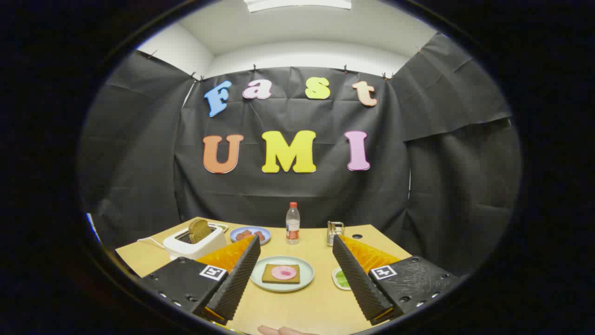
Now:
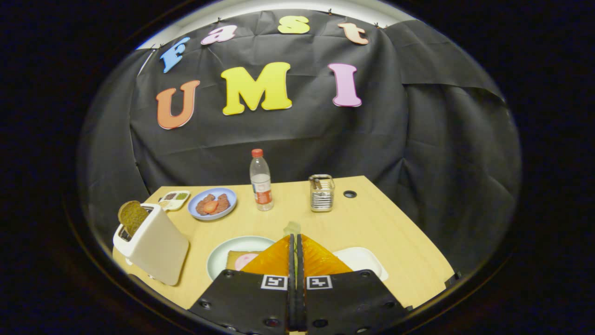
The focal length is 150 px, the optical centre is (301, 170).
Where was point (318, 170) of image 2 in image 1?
[334, 219]
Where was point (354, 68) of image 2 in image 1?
[365, 134]
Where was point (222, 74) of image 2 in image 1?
[262, 135]
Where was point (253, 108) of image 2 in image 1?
[286, 169]
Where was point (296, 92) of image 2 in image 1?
[320, 158]
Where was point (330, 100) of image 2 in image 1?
[345, 166]
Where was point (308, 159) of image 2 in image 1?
[326, 212]
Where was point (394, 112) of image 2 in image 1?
[397, 169]
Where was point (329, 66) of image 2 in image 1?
[345, 134]
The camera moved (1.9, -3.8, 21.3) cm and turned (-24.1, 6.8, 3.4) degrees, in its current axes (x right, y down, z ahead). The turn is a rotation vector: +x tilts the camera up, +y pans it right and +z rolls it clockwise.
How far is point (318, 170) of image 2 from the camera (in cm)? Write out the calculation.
Match in image 1: (334, 219)
Lens distortion: too large to triangulate
Depth ≈ 83.2 cm
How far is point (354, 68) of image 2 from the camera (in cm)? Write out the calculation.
Match in image 1: (365, 134)
Lens distortion: too large to triangulate
Depth ≈ 60.9 cm
